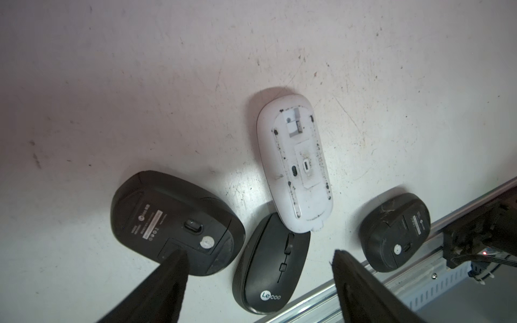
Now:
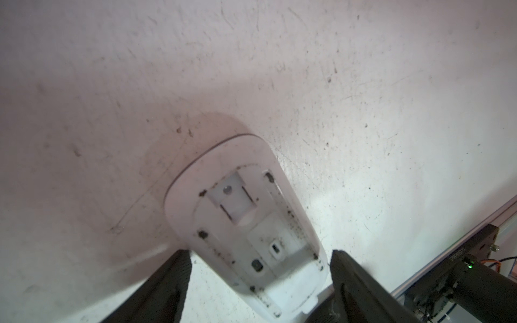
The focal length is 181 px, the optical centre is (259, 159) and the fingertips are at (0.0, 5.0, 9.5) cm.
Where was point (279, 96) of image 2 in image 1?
[349, 41]
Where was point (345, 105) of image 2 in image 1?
[387, 52]
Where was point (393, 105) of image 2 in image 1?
[420, 54]
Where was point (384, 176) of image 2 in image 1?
[416, 108]
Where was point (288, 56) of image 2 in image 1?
[354, 19]
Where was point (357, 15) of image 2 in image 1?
out of view
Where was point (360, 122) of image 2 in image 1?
[397, 64]
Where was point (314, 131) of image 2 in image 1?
[368, 67]
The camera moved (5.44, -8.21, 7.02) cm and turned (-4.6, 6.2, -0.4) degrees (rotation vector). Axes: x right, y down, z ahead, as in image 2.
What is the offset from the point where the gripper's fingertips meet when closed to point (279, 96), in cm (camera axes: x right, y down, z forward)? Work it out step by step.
Same point in image 1: (349, 41)
Lens distortion: small, but non-square pixels can throw off triangulation
Depth by eye ~ 9.4 cm
Right of the camera ~ 1.0 cm
Down from the camera ~ -3.1 cm
Offset = (right, down, depth) - fingertips = (1.0, -3.1, 9.4) - (0.0, 5.0, 9.5) = (1.0, -8.1, -0.1) cm
Would closing now pinch that exact spot? no
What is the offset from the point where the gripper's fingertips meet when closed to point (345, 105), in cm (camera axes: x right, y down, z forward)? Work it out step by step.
Same point in image 1: (387, 52)
Lens distortion: small, but non-square pixels can throw off triangulation
Depth by eye ~ 11.2 cm
Right of the camera ~ 5.3 cm
Down from the camera ~ -3.1 cm
Offset = (right, down, depth) - fingertips = (5.3, -3.1, 11.2) - (0.0, 5.0, 9.5) = (5.3, -8.1, 1.7) cm
Would closing now pinch that exact spot? no
